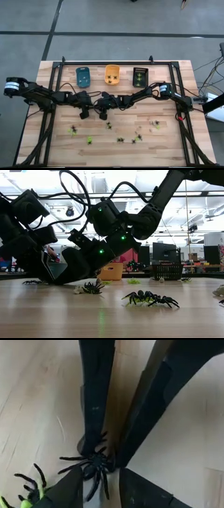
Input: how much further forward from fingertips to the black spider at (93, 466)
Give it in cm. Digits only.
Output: 0.6
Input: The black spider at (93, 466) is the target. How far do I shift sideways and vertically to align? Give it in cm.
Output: left: 0.4; up: 0.3
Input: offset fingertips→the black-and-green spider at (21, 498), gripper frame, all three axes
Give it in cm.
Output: left: 3.8; down: 0.7; back: 0.7
